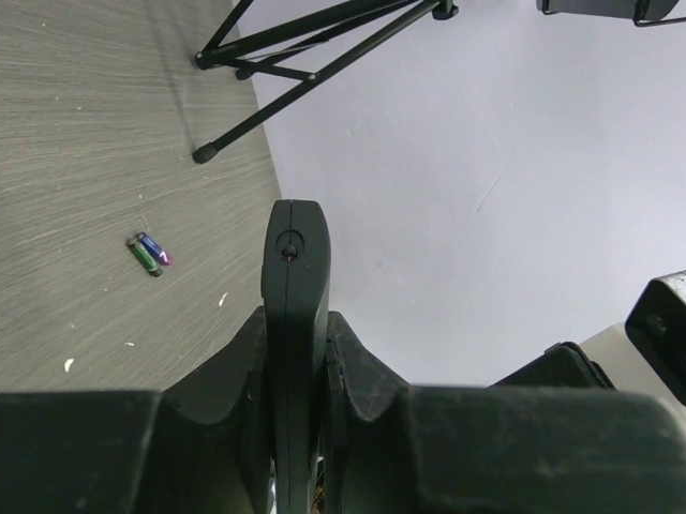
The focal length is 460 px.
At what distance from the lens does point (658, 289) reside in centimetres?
19.3

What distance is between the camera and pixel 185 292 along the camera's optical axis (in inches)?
18.27

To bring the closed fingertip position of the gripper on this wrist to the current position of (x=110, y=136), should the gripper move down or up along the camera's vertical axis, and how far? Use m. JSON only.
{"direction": "up", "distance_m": 0.125}

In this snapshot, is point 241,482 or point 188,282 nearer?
point 241,482

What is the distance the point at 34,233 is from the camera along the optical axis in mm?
300

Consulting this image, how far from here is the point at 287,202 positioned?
10.0 centimetres

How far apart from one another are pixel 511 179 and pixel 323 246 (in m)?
0.715

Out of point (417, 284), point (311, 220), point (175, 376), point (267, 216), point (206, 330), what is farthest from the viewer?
point (417, 284)

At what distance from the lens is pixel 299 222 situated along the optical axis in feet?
0.319

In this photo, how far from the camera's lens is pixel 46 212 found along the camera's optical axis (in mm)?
313

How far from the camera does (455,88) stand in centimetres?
71.9

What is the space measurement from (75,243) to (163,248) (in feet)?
0.348

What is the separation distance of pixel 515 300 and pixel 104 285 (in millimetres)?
659

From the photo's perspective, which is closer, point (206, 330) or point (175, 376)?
point (175, 376)

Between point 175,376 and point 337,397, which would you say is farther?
point 175,376

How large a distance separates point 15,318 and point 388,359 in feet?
2.238

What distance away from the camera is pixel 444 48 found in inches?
27.73

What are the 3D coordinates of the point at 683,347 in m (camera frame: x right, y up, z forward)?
(0.132, -0.035, 0.191)

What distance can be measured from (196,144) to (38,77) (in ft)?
0.707

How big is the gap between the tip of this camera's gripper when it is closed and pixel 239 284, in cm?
45.1

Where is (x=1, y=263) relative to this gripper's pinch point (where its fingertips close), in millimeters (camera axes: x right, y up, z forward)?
(-200, 14, 125)

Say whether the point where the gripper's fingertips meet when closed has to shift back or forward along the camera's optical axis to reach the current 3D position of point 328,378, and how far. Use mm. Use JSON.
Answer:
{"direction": "back", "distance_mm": 59}

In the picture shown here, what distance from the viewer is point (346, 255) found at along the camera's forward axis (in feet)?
2.705

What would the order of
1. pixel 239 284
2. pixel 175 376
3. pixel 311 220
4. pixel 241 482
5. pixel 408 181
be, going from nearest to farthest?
pixel 241 482, pixel 311 220, pixel 175 376, pixel 239 284, pixel 408 181

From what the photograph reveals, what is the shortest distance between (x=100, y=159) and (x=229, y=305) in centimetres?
23.5

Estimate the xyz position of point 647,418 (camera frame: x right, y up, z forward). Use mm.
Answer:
(22, -12, 35)

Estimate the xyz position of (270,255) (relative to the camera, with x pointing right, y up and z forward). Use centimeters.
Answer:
(-1.5, 0.0, 9.2)
